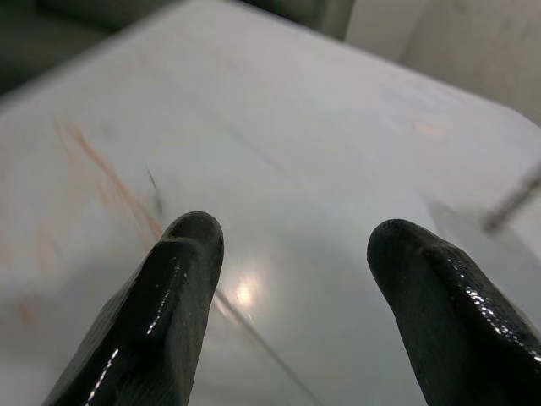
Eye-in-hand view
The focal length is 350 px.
Estimate how far from the lens the point at column 15, row 35 is. Report lengths in mm.
=> 944 mm
Can you tell how far the point at column 253, row 82 is from the camera? Report lengths in mm.
=> 382 mm
Report the depth value at the point at column 94, row 196. Report lengths in mm.
=> 176 mm
I'd like to know which is nearer the camera: the point at column 499, row 111 or the point at column 152, row 156.
=> the point at column 152, row 156
The point at column 516, row 114 to the point at column 499, row 111, how far? Report lengths in mm.
=> 72 mm
which is deeper the point at column 516, row 114 or the point at column 95, row 70
=> the point at column 516, row 114
